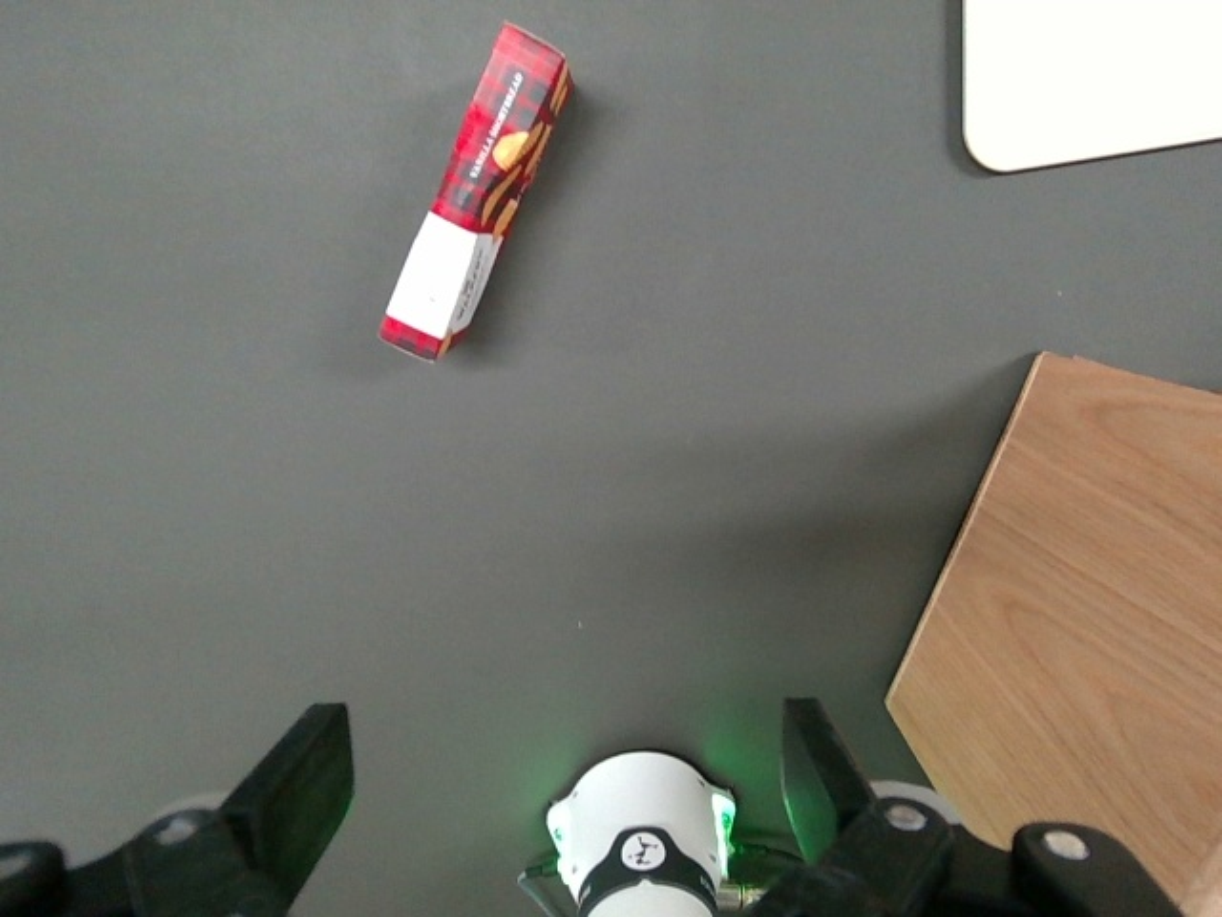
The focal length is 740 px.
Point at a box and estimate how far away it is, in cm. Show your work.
Pixel: (524, 86)
Edges: (413, 354), (543, 42)
Apparent span = √((543 - 413)² + (354 - 42)²) = 338 px
Physical span ≈ 21.0 cm
Distance = focal length · physical span / apparent span = 740 · 21.0 / 338 = 46.0 cm
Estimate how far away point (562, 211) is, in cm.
56.5
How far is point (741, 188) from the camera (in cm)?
56.3
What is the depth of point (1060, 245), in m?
0.582
